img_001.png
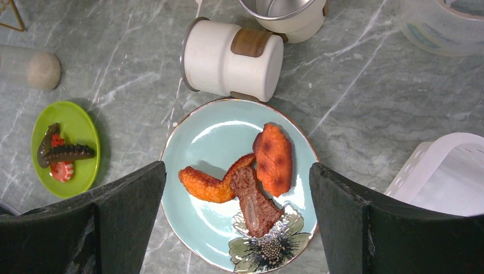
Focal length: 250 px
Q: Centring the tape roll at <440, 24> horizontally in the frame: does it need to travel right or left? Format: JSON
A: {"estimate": "left"}
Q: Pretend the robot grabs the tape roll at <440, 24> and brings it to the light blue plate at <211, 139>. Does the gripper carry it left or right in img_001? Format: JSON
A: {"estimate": "left"}
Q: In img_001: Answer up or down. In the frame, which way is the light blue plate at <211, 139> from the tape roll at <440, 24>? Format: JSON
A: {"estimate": "down"}
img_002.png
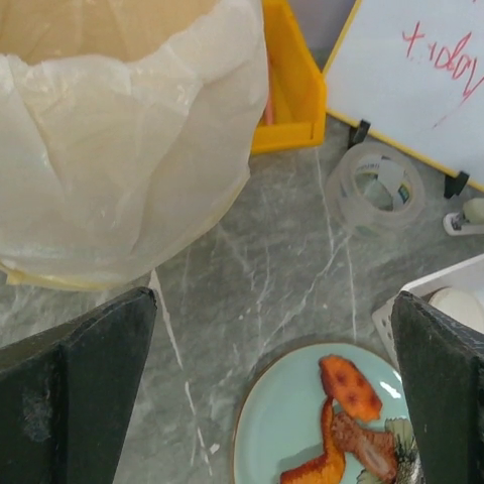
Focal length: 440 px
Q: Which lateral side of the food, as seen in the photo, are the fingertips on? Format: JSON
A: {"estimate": "left"}
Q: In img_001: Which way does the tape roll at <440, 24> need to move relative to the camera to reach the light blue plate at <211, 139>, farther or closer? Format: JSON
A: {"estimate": "farther"}
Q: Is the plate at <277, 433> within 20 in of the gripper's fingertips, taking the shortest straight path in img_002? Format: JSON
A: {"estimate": true}
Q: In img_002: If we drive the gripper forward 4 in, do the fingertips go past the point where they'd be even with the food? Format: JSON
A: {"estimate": true}
